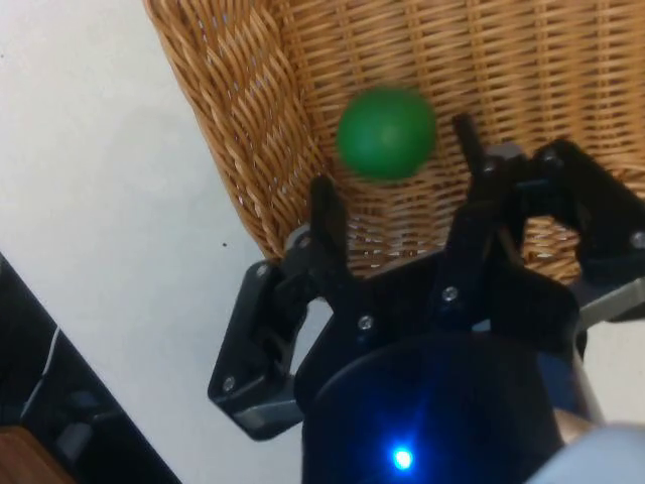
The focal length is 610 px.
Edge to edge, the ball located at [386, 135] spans 0.041 m.
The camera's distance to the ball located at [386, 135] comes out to 0.249 m.
